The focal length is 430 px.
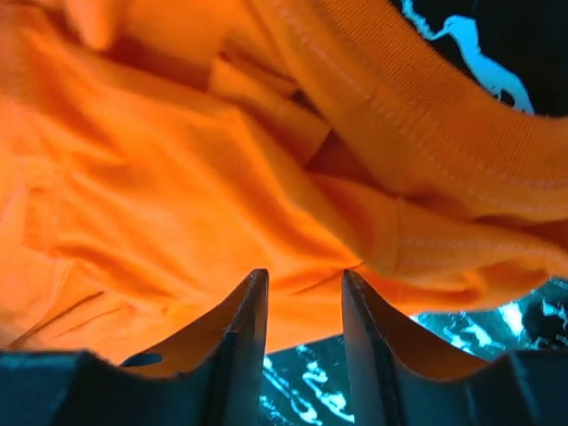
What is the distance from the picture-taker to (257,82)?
0.495ft

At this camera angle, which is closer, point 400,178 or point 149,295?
point 400,178

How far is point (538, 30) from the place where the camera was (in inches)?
4.62

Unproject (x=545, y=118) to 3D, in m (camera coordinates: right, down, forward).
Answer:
(0.079, -0.029, 0.124)

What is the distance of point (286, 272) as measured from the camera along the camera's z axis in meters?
0.178

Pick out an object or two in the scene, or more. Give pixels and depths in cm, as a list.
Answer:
- bunched cloth (174, 177): 18.7 cm
- ribbed collar (434, 123): 13.6 cm

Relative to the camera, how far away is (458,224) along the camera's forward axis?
14.1cm

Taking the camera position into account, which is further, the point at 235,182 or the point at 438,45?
the point at 235,182

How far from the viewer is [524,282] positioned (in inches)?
5.86

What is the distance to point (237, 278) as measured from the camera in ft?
0.717

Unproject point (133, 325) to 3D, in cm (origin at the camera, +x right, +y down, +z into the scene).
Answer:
(-10.9, 8.2, 31.2)

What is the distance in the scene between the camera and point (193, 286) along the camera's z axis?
0.777ft

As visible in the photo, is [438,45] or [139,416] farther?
[438,45]

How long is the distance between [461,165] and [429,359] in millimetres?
81

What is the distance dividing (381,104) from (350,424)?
26.4 centimetres

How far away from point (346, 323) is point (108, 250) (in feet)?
0.557

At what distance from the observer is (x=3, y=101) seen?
0.591 feet

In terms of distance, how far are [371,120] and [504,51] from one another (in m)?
0.044
